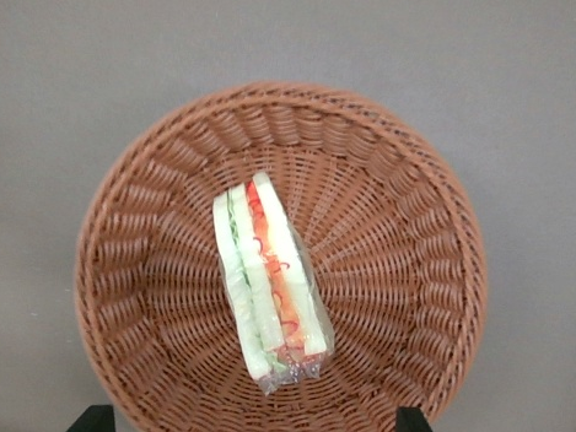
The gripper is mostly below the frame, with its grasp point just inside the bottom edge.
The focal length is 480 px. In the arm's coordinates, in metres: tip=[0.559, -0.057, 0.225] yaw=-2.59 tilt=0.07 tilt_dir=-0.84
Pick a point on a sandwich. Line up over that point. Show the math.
Sandwich: pixel (268, 293)
Going straight down, the gripper lands at: (274, 336)
Error right in the picture ~ -0.004 m
Error up in the picture ~ 0.022 m
Picture right, in the arm's axes = (cos(yaw), sin(yaw)) = (cos(-2.59), sin(-2.59)) = (-0.852, -0.524)
Picture up, in the arm's axes = (-sin(yaw), cos(yaw)) = (0.524, -0.852)
Move = error right * picture right + error up * picture up = -0.004 * (-0.852, -0.524) + 0.022 * (0.524, -0.852) = (0.015, -0.017) m
Target = tip + move = (0.559, -0.057) + (0.015, -0.017) = (0.574, -0.074) m
Length of the move = sqrt(0.015**2 + (-0.017)**2) = 0.023 m
Lined up to begin with (within 0.02 m)? 0.023 >= 0.02, so no
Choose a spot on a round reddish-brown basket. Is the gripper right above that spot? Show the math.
Round reddish-brown basket: pixel (133, 330)
Going straight down, the gripper lands at: (274, 336)
Error right in the picture ~ -0.116 m
Error up in the picture ~ -0.021 m
Picture right, in the arm's axes = (cos(yaw), sin(yaw)) = (cos(-2.59), sin(-2.59)) = (-0.852, -0.524)
Picture up, in the arm's axes = (-sin(yaw), cos(yaw)) = (0.524, -0.852)
Move = error right * picture right + error up * picture up = -0.116 * (-0.852, -0.524) + (-0.021) * (0.524, -0.852) = (0.088, 0.079) m
Target = tip + move = (0.559, -0.057) + (0.088, 0.079) = (0.647, 0.022) m
Length of the move = sqrt(0.088**2 + 0.079**2) = 0.118 m
Lined up (within 0.02 m)? 0.118 >= 0.02, so no
